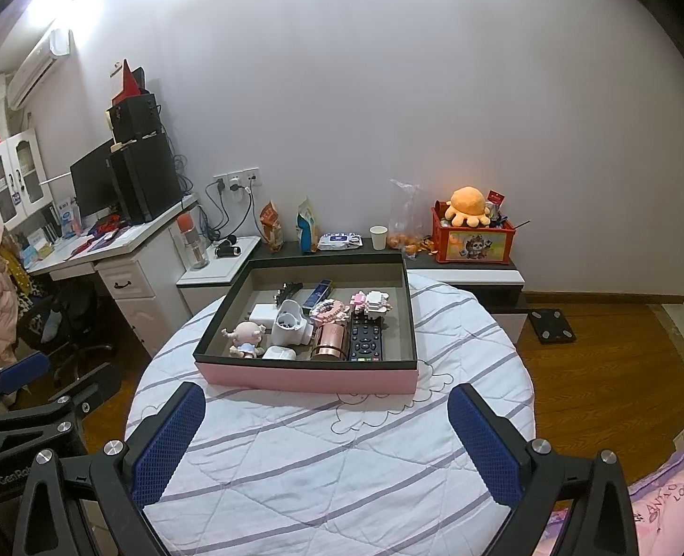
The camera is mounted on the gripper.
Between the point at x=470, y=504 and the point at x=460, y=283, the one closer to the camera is the point at x=470, y=504.
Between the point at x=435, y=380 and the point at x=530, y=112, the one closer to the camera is the point at x=435, y=380.
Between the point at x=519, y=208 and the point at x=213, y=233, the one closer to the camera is the point at x=519, y=208.
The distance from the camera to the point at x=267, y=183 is 127.0 cm.
